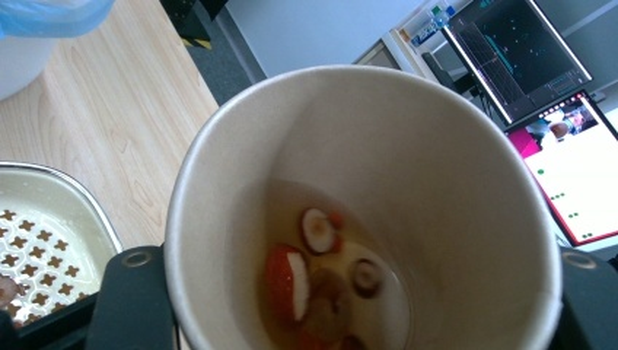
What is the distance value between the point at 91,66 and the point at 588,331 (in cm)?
50.4

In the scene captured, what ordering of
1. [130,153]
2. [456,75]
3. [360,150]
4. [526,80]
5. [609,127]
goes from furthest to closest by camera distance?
[456,75], [526,80], [609,127], [130,153], [360,150]

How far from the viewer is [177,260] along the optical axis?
0.203 feet

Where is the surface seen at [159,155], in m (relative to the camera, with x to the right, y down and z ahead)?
(-0.192, -0.025, 0.409)

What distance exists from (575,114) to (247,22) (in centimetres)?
164.6

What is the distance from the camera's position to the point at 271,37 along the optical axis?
1649mm

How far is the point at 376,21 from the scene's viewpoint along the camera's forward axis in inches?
53.24

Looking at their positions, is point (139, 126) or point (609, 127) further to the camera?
point (609, 127)

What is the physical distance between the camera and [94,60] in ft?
1.343

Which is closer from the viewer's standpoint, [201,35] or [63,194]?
[63,194]

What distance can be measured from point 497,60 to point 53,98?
1777 millimetres

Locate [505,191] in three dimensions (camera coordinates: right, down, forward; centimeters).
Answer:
(4.6, 0.4, 7.4)

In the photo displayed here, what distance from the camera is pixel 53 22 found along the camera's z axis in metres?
0.217

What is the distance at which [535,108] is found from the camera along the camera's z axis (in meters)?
1.496

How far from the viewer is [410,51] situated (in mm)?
1353

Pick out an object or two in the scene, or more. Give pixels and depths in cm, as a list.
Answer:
- cup (408, 146): 9.5 cm

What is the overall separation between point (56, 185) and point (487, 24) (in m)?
1.861

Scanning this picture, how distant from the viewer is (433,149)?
0.090 metres
